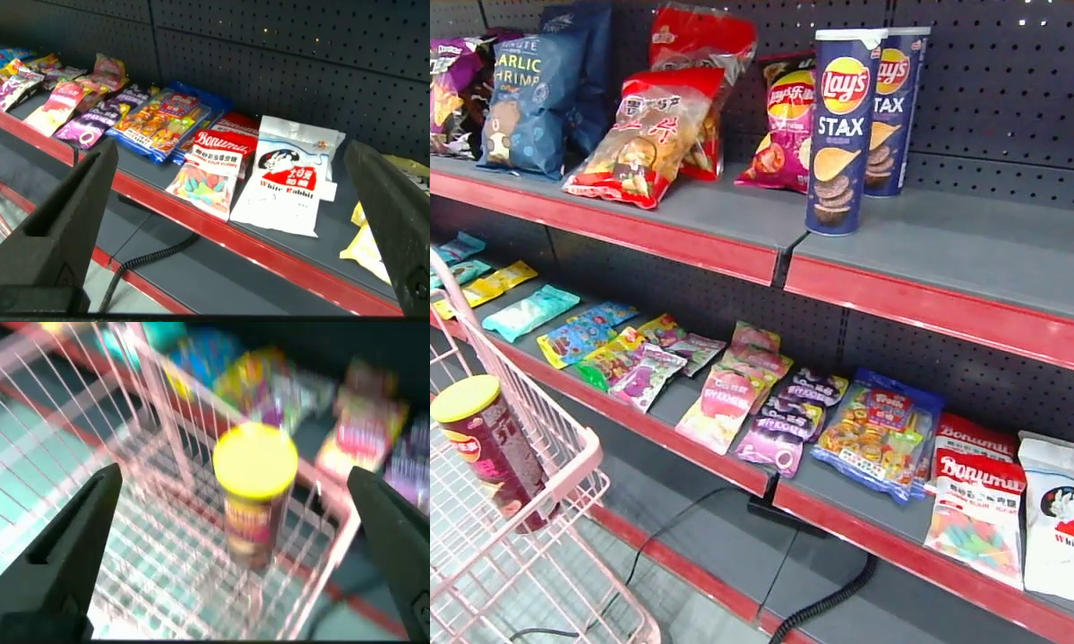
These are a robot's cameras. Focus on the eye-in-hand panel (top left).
**Question:** Guess how far the white bag located at column 294, row 174 is from the lens.
a. 48.8 centimeters
b. 26.5 centimeters
**Answer:** a

**Question:** Guess how far the point at column 388, row 309 is from the lens.
a. 74.2 centimeters
b. 39.9 centimeters
**Answer:** b

**Question:** Guess how far the point at column 362, row 278 is from the lens.
a. 41.2 centimeters
b. 8.8 centimeters
c. 24.6 centimeters
d. 14.7 centimeters
**Answer:** a

**Question:** Guess how far the point at column 179, row 278 is from the lens.
a. 81.9 centimeters
b. 219.2 centimeters
c. 134.0 centimeters
**Answer:** a

**Question:** Guess how far the point at column 278, row 59 is from the lens.
a. 81.4 centimeters
b. 57.5 centimeters
c. 115.1 centimeters
d. 162.8 centimeters
**Answer:** b

**Question:** Guess how far the point at column 57, row 305 is from the lens.
a. 1.3 centimeters
b. 2.8 centimeters
c. 6.0 centimeters
**Answer:** c

**Question:** Find which of the point at column 410, row 263 and the point at column 209, row 121 lies farther from the camera.
a. the point at column 209, row 121
b. the point at column 410, row 263
**Answer:** a

